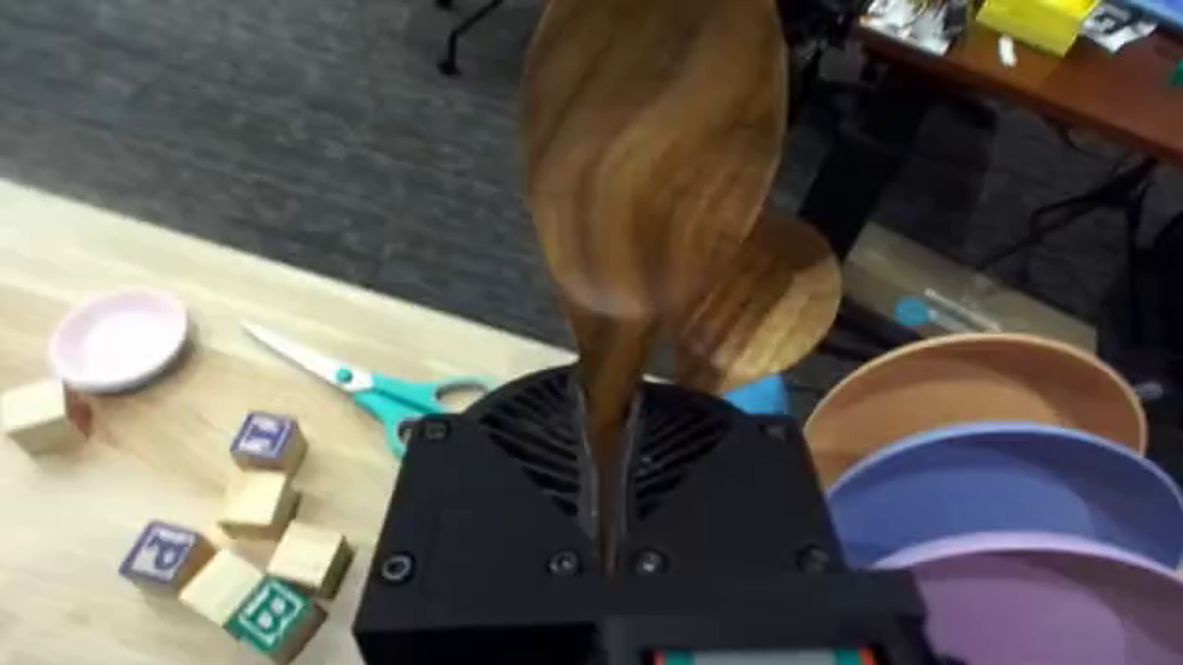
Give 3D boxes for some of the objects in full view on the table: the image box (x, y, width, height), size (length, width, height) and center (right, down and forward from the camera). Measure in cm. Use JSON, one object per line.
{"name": "wooden letter block", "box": [120, 521, 96, 74], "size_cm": [3.3, 3.1, 3.1], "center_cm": [-22.9, 12.8, 37.4]}
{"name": "wooden letter block", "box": [266, 523, 87, 75], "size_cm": [3.4, 3.1, 3.1], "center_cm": [-15.7, 13.2, 38.4]}
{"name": "wooden letter block", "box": [218, 471, 80, 67], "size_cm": [3.3, 3.2, 3.2], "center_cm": [-19.2, 10.5, 39.8]}
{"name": "wooden letter block", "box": [231, 412, 76, 63], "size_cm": [3.4, 3.1, 3.2], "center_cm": [-19.8, 7.3, 42.2]}

